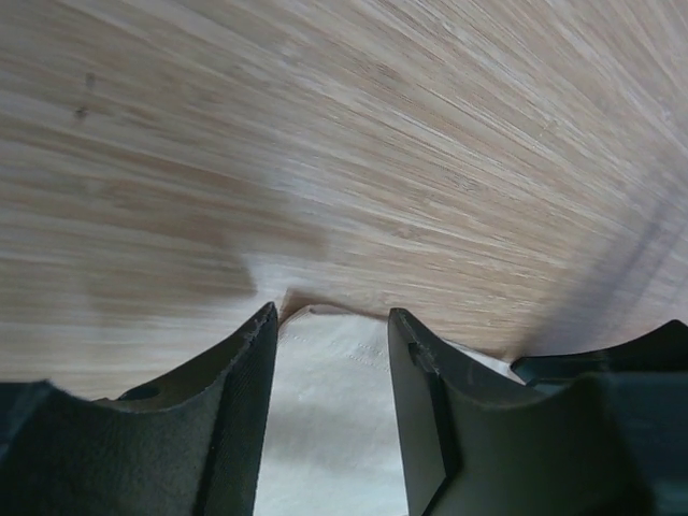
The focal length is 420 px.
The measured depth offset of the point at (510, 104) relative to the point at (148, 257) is 49 mm.
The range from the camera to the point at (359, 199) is 161 mm.
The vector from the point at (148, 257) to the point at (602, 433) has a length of 127 mm.
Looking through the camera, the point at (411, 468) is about 101 mm away.
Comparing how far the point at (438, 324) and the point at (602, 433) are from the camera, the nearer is the point at (602, 433).
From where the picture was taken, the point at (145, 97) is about 110 mm away.
